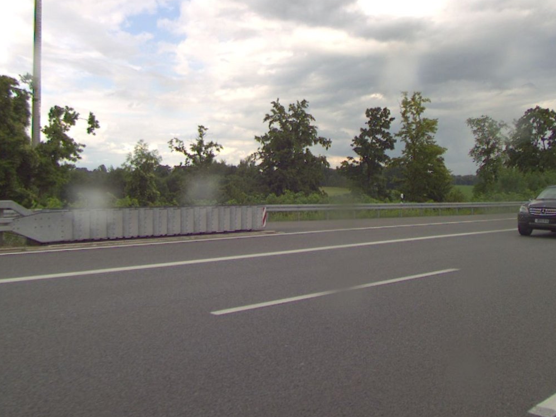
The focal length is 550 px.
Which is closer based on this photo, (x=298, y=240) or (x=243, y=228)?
(x=298, y=240)

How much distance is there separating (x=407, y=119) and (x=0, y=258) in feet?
135

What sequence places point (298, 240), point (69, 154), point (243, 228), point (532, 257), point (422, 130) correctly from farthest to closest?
point (422, 130) > point (69, 154) > point (243, 228) > point (298, 240) > point (532, 257)

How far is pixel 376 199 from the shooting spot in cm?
3944

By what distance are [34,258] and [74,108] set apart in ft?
76.9

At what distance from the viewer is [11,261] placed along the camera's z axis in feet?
35.1

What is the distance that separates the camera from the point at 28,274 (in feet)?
30.3

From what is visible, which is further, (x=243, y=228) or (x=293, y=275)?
(x=243, y=228)

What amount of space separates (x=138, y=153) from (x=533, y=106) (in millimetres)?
60019

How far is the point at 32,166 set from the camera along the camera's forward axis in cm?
2840

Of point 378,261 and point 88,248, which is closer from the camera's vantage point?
point 378,261

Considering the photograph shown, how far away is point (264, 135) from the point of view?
4043 centimetres

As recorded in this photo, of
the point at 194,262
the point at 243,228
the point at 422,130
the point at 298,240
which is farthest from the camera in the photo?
the point at 422,130

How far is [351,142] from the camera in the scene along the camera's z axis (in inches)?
1755

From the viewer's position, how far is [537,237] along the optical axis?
17774 millimetres

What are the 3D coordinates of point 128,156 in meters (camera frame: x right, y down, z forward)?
(-8.32, -2.79, 30.12)

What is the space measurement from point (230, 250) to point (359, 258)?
3046 millimetres

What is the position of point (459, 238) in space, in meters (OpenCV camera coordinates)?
(5.33, 0.85, 16.95)

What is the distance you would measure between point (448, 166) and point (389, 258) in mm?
41556

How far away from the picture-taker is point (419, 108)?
1896 inches

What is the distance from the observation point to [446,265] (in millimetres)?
11278

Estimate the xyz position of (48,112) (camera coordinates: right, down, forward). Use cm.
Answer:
(-1384, -556, 3216)

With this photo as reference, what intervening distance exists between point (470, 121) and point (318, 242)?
60.6 meters
